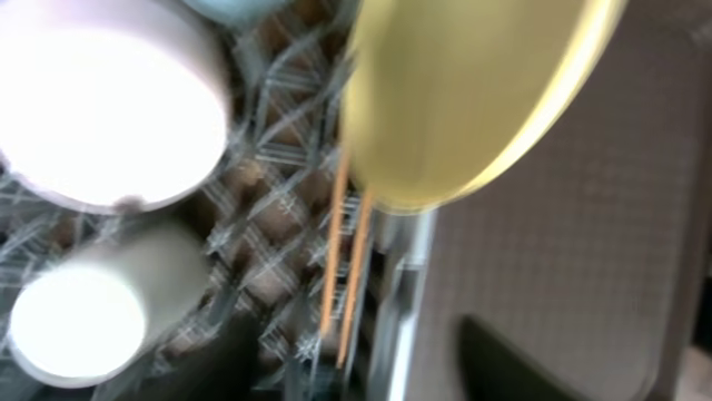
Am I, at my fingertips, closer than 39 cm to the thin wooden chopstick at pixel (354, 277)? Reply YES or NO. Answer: YES.
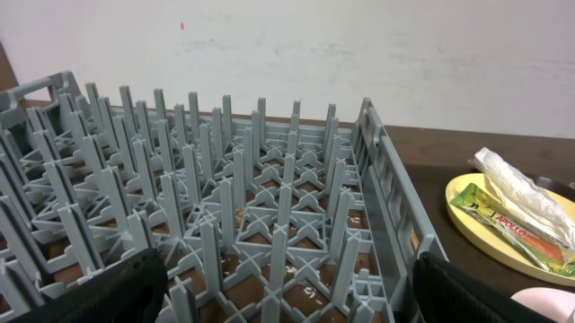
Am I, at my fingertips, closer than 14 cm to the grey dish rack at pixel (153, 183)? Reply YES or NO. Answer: NO.
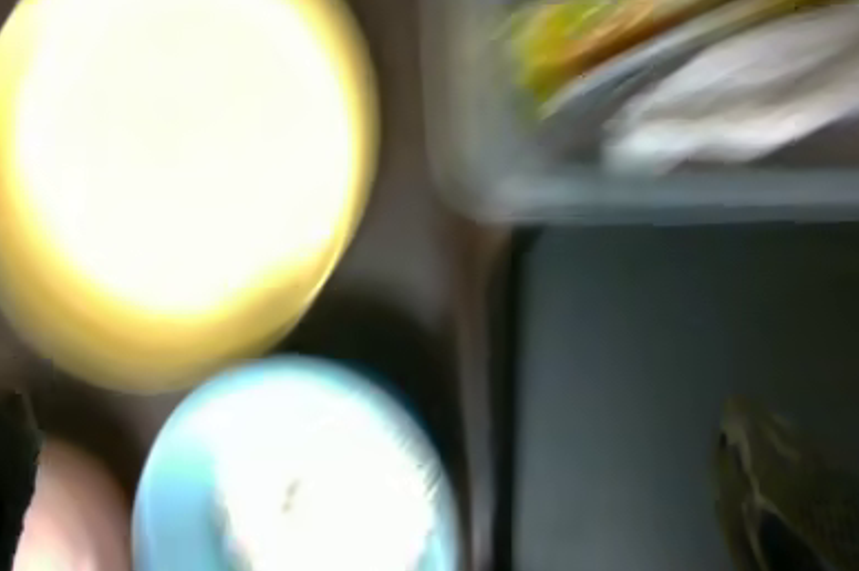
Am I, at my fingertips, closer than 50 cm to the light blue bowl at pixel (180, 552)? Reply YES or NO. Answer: YES.
